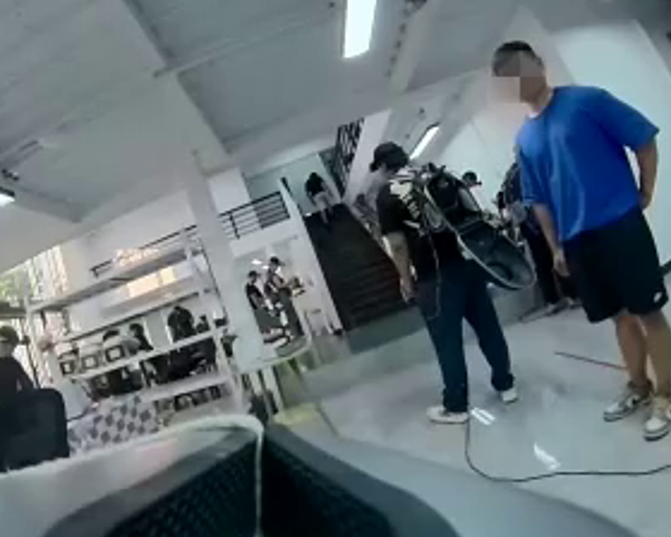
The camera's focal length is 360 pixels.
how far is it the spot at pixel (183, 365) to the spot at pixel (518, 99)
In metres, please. 3.69 metres
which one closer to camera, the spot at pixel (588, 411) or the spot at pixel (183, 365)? the spot at pixel (588, 411)
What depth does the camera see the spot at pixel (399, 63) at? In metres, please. 3.30 metres
